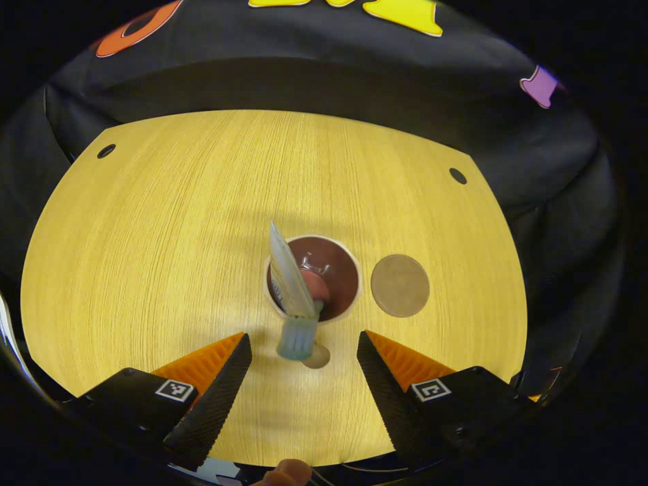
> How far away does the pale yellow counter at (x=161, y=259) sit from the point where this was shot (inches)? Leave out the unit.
9.3
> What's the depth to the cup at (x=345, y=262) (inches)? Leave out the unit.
7.8
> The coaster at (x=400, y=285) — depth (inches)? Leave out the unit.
11.6
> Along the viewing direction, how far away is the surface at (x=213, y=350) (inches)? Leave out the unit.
4.2
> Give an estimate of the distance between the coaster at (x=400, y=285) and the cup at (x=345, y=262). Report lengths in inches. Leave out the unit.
5.5
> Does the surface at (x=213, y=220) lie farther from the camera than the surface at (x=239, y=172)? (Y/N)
N
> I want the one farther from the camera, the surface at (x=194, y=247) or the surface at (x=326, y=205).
surface at (x=326, y=205)
